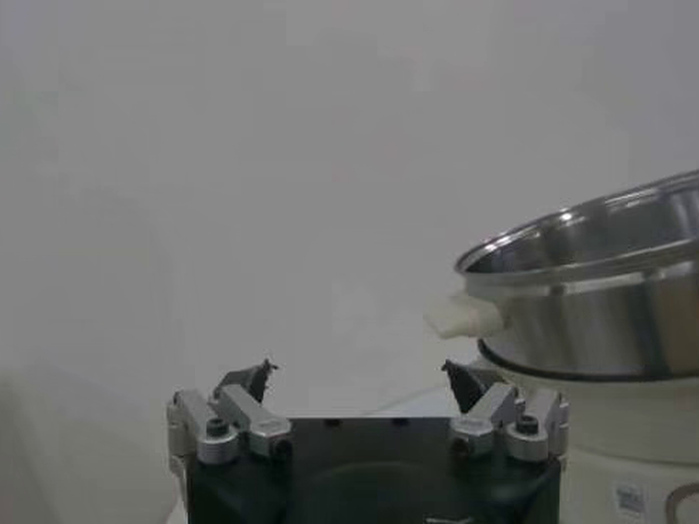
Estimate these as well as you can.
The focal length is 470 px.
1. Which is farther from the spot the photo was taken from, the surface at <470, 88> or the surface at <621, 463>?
surface at <470, 88>
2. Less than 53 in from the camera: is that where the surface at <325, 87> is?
Yes
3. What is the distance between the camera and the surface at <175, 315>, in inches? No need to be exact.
25
